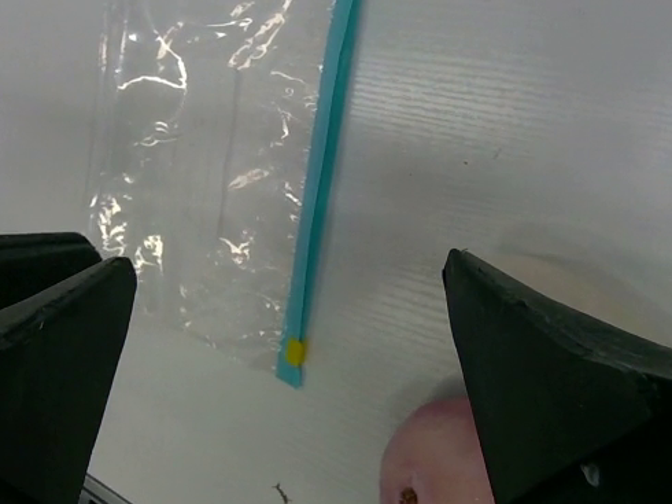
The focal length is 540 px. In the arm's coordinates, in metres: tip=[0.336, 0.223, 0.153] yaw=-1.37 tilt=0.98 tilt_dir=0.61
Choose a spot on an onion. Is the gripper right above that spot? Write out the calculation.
Onion: at (428, 488)
Spot straight below the gripper: (431, 234)
Gap right in the image ≈ 0.015 m
Gap up in the image ≈ -0.094 m
Image right, in the arm's axes = (cos(yaw), sin(yaw)) = (cos(-1.37), sin(-1.37)) = (0.199, -0.980)
Image up, in the arm's axes = (-sin(yaw), cos(yaw)) = (0.980, 0.199)
Move = gap right * image right + gap up * image up = 0.015 * (0.199, -0.980) + (-0.094) * (0.980, 0.199) = (-0.089, -0.033) m
Target = tip + move = (0.336, 0.223) + (-0.089, -0.033) = (0.247, 0.190) m
Length of the move = sqrt((-0.089)^2 + (-0.033)^2) = 0.095 m
Lined up (within 0.02 m)? 0.095 >= 0.02, so no
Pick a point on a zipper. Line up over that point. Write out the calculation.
Zipper: at (318, 151)
Spot straight below the gripper: (431, 234)
Gap right in the image ≈ -0.059 m
Gap up in the image ≈ 0.042 m
Image right, in the arm's axes = (cos(yaw), sin(yaw)) = (cos(-1.37), sin(-1.37)) = (0.199, -0.980)
Image up, in the arm's axes = (-sin(yaw), cos(yaw)) = (0.980, 0.199)
Move = gap right * image right + gap up * image up = -0.059 * (0.199, -0.980) + 0.042 * (0.980, 0.199) = (0.029, 0.066) m
Target = tip + move = (0.336, 0.223) + (0.029, 0.066) = (0.365, 0.289) m
Length of the move = sqrt(0.029^2 + 0.066^2) = 0.072 m
Lined up to begin with (within 0.02 m)? 0.072 >= 0.02, so no
